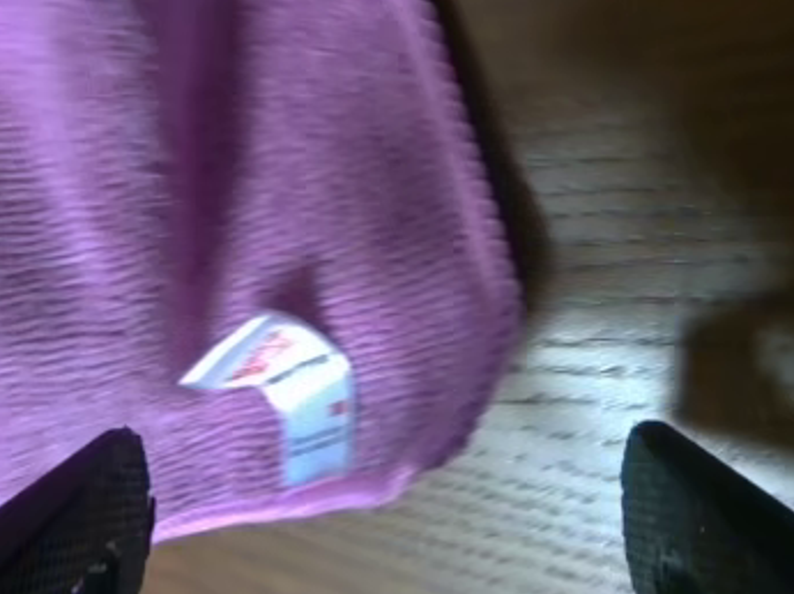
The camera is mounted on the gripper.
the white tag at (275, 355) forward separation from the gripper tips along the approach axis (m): 0.037
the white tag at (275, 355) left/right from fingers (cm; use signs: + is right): -1.7
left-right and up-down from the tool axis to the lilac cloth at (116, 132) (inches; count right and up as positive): -1.5, 1.4
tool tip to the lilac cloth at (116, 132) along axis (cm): 3.3
